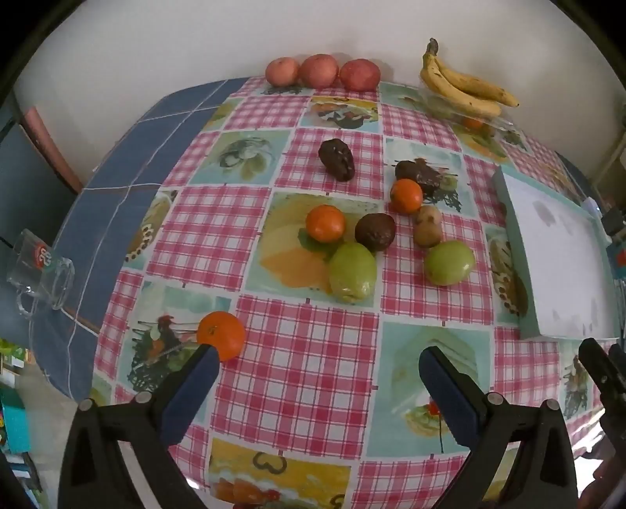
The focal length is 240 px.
**Estimate depth: the orange seen at (324, 221). Answer in cm.**
20.0

**I'm about to grab the dark brown oblong fruit seen at (375, 230). How wide is it (cm)?**
3.6

**I need the width of the green fruit seen at (353, 264). Answer in cm.**
3.6

